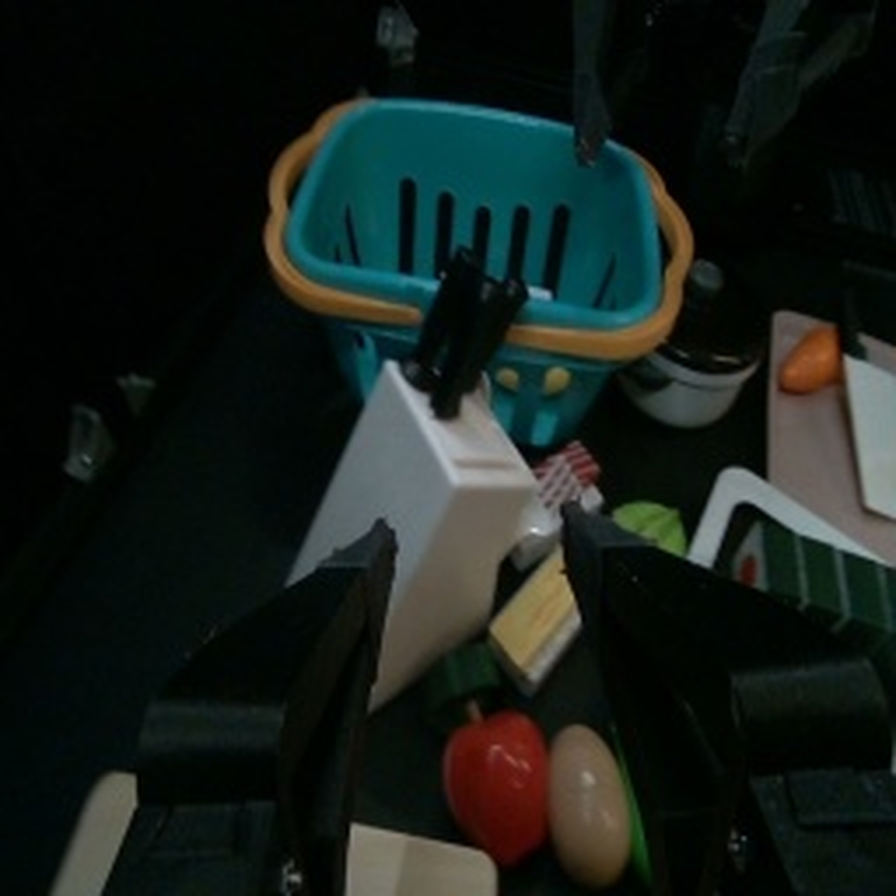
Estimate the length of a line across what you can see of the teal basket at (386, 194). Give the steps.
Actual span ~ 25.7 cm
Edges: (270, 205), (670, 321)
Span in pixels = sqrt((670 - 270)**2 + (321 - 205)**2) = 416 px
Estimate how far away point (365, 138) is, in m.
0.417
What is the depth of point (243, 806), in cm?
7.0
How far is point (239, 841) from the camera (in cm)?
7.0
